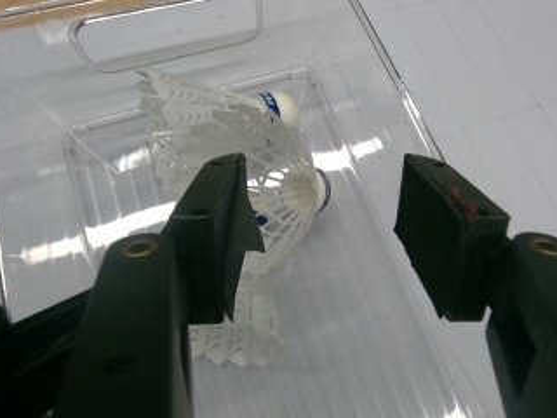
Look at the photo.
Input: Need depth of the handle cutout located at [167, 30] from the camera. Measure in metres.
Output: 0.25
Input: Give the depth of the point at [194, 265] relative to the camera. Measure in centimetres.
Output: 8
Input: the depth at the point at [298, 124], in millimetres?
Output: 208
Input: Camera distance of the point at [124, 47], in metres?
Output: 0.24
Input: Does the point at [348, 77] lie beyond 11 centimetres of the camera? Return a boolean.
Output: true
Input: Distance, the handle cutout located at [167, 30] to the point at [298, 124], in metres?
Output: 0.11
